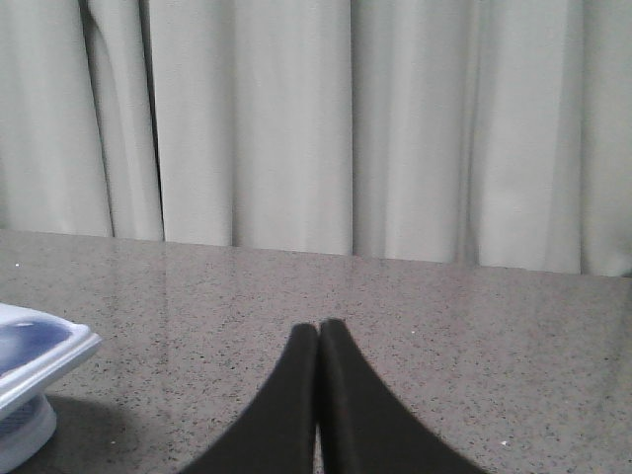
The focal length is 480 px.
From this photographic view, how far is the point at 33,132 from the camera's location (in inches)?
26.09

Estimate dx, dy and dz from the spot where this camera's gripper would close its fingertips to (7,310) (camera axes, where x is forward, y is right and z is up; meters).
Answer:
(0.160, -0.178, -0.016)

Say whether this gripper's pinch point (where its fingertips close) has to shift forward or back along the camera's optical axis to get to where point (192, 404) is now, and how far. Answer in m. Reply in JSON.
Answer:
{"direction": "forward", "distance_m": 0.223}

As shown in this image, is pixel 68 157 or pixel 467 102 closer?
pixel 467 102

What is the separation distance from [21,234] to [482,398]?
63.4 cm

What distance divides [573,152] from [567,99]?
2.49 inches

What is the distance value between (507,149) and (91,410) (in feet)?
1.682

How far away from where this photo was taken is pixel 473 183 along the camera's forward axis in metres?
0.625

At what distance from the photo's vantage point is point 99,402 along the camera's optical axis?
0.340 meters

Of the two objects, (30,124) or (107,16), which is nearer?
(107,16)

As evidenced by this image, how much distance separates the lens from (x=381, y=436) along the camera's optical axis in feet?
0.226

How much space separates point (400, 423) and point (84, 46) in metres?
0.695

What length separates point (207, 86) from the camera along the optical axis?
0.610 meters

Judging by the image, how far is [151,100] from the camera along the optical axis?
25.00 inches

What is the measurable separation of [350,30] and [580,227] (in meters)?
0.376

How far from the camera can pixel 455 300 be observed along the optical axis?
52.0cm

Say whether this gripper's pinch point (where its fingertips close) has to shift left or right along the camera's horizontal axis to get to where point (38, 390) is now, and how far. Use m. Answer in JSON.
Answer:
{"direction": "left", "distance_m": 0.125}

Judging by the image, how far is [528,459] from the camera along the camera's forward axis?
0.301 m

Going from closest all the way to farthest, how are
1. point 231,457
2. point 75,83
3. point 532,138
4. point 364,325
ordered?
point 231,457 < point 364,325 < point 532,138 < point 75,83

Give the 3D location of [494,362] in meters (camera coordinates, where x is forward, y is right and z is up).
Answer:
(0.406, 0.146, -0.114)

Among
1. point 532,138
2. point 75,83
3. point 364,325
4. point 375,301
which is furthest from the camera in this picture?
point 75,83

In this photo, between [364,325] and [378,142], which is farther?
[378,142]

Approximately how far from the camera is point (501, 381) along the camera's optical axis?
1.246ft

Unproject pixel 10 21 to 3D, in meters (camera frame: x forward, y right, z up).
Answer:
(0.632, -0.403, 0.267)

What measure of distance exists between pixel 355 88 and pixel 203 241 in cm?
28.7

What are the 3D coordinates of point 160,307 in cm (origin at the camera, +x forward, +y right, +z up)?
(48.0, -15.8, -8.0)

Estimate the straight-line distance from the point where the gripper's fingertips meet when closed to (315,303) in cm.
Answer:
38.6
